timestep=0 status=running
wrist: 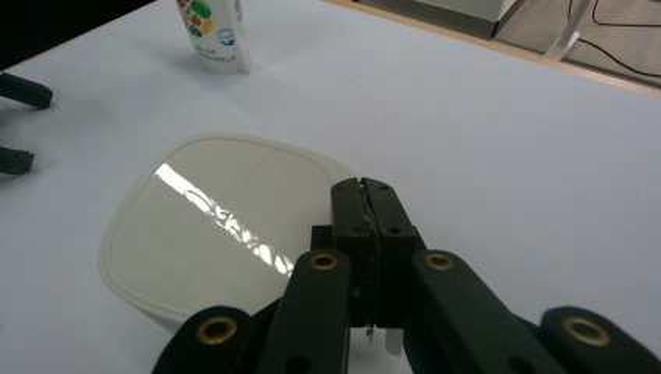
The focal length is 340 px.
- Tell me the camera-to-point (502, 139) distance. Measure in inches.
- 11.4 inches
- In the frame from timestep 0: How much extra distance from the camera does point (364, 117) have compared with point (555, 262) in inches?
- 3.7 inches
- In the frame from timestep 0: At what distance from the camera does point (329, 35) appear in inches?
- 16.0 inches
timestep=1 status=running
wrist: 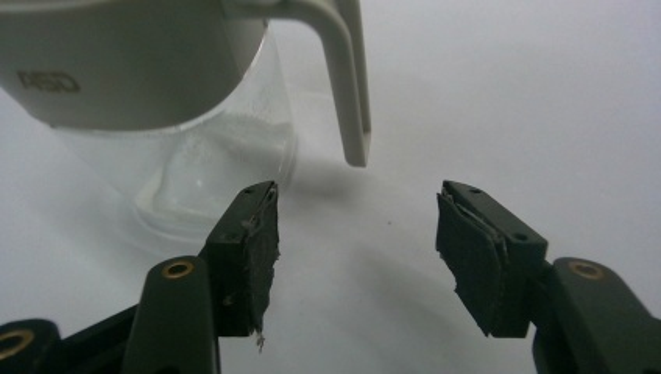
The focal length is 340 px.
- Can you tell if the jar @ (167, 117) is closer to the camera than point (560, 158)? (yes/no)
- yes
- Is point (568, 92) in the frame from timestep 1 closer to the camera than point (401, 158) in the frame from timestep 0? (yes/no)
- yes
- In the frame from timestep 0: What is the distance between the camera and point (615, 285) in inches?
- 8.3 inches
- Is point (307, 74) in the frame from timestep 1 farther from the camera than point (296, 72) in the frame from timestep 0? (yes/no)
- no
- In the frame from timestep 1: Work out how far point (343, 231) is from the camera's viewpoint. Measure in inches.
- 5.8 inches
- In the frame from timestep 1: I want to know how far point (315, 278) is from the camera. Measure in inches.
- 5.4 inches
